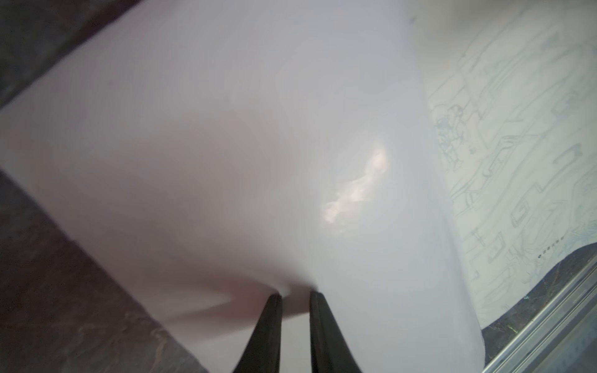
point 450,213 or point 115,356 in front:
point 115,356
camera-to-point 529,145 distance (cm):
14.2
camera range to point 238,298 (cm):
10.4
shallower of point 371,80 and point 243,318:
point 371,80
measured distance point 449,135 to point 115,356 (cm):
20.3
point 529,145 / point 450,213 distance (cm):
7.4
